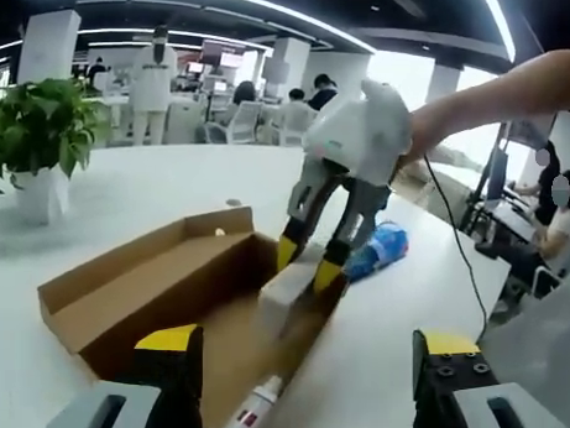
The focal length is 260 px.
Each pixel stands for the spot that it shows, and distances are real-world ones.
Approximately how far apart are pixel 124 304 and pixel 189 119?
10.281ft

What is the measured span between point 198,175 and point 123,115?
280.5 cm

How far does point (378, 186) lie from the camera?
196 millimetres

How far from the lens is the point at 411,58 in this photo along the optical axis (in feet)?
14.833

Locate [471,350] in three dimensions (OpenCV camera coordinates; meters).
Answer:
(0.072, 0.054, 0.073)

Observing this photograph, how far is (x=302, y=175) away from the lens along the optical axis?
0.247 metres

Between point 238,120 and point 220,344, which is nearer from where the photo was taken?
point 220,344

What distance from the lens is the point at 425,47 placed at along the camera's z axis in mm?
4195

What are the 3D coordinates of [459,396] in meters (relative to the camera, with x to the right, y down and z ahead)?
(0.051, 0.054, 0.051)

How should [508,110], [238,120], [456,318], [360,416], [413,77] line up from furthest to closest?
[413,77] → [238,120] → [456,318] → [360,416] → [508,110]

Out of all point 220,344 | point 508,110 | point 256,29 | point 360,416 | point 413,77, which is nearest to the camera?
point 508,110

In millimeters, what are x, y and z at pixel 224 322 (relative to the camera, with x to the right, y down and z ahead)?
(-83, 144, 324)

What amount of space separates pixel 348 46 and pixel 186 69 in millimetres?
3977

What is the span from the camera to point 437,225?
805 millimetres

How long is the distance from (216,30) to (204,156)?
6.196 meters

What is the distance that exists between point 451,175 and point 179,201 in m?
2.479

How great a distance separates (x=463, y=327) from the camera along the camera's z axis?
0.373 m

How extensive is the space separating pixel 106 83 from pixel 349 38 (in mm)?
5215

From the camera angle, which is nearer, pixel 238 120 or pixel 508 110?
pixel 508 110

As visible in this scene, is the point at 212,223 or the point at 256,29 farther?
the point at 256,29

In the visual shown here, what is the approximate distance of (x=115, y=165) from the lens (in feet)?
2.417

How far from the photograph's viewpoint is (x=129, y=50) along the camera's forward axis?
439.8cm

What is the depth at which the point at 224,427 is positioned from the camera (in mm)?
177
